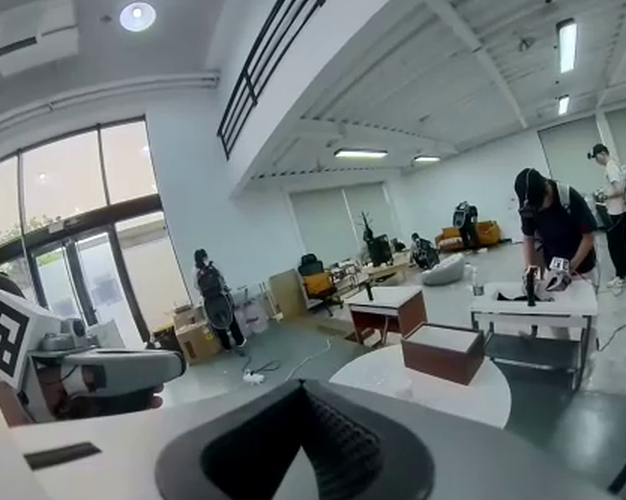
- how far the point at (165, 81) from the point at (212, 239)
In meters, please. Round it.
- 3.04 m
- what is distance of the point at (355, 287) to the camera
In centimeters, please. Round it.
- 509 cm
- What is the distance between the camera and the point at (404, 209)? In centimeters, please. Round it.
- 669 cm
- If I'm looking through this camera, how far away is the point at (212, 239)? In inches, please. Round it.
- 152 in
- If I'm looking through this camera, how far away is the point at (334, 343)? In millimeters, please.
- 2426 mm
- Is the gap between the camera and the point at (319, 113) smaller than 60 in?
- no
